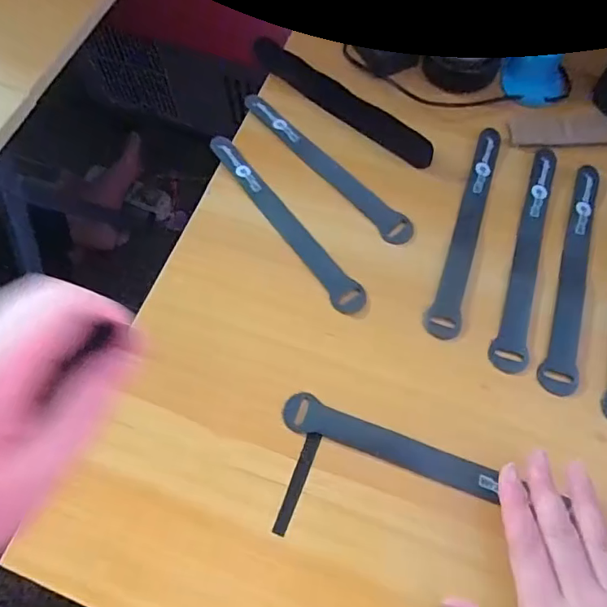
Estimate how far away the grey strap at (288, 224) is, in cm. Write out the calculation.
Opposite edges: (210, 143), (360, 310)
True size ≈ 18.2 cm
Size in the image = sqrt((360 - 210)^2 + (310 - 143)^2) = 224 px
Focal length ≈ 500 px
Distance from the camera = focal length * true size / size in the image = 500 * 18.2 / 224 = 40.6 cm
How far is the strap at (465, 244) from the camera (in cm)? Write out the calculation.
Opposite edges: (485, 128), (439, 339)
True size ≈ 17.5 cm
Size in the image = sqrt((485 - 439)^2 + (339 - 128)^2) = 216 px
Distance from the camera = focal length * true size / size in the image = 500 * 17.5 / 216 = 40.5 cm
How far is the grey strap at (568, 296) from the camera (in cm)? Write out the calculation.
Opposite edges: (579, 168), (556, 395)
True size ≈ 17.5 cm
Size in the image = sqrt((579 - 556)^2 + (395 - 168)^2) = 228 px
Distance from the camera = focal length * true size / size in the image = 500 * 17.5 / 228 = 38.4 cm
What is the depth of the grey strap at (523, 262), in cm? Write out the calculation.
Opposite edges: (538, 149), (506, 373)
True size ≈ 17.7 cm
Size in the image = sqrt((538 - 506)^2 + (373 - 149)^2) = 226 px
Distance from the camera = focal length * true size / size in the image = 500 * 17.7 / 226 = 39.2 cm
